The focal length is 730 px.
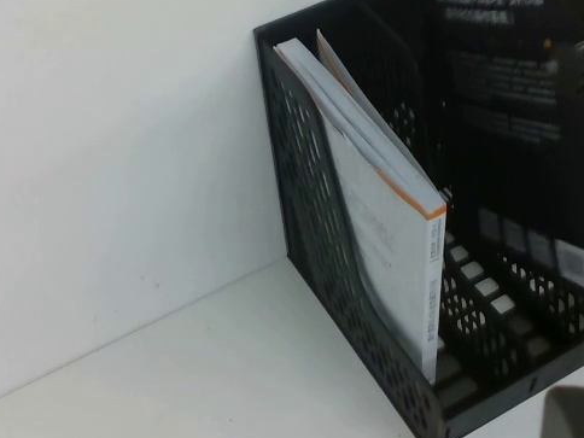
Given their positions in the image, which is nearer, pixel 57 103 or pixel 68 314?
pixel 57 103

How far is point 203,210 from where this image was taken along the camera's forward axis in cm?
64.8

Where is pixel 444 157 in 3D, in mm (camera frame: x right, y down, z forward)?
(144, -58, 688)

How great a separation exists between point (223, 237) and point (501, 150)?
0.856 feet

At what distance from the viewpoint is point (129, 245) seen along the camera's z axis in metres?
0.630

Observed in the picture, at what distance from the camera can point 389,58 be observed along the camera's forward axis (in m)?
0.556

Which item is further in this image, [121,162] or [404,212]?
[121,162]

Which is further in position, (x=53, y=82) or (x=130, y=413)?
(x=130, y=413)

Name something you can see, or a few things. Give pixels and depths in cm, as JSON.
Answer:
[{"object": "book", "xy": [519, 111], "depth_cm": 54.9}, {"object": "stand", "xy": [314, 231], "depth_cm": 62.0}]

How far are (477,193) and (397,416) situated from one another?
213 mm

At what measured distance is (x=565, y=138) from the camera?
1.677 feet

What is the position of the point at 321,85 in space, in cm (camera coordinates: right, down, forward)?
(2.0, -8.8, 48.6)

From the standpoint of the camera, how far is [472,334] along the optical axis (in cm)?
62.8

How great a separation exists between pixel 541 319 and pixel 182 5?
40.7 centimetres

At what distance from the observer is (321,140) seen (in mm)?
499

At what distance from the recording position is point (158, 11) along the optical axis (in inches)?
19.85

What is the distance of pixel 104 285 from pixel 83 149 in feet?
0.490

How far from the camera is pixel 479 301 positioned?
61.8 centimetres
